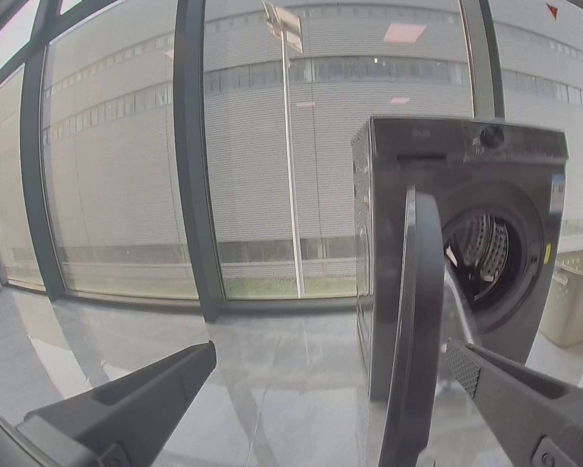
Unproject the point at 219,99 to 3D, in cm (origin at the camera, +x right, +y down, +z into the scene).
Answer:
(-37.5, -66.0, 111.7)

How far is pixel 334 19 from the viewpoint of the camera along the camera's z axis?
3.052ft

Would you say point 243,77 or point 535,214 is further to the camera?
point 243,77

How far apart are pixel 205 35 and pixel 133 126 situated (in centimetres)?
62.7

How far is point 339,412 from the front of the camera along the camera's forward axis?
2.190 feet

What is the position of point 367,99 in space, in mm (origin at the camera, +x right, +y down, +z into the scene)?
(346, -633, 1016)

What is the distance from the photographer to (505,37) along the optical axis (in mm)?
748

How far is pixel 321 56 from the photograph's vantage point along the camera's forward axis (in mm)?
992

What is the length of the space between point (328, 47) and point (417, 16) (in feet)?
1.667

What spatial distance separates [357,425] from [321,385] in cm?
20.6

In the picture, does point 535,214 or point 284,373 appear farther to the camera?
point 284,373

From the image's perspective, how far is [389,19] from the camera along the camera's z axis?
88.6 cm

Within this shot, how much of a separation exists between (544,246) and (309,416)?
875mm

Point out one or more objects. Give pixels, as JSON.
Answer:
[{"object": "open door", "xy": [414, 332]}]

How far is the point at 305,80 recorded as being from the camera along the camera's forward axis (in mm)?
1035

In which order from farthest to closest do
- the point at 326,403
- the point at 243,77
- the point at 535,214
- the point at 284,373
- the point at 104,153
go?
the point at 104,153 → the point at 243,77 → the point at 284,373 → the point at 326,403 → the point at 535,214

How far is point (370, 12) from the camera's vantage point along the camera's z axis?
891mm

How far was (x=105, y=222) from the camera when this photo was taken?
1.368 meters
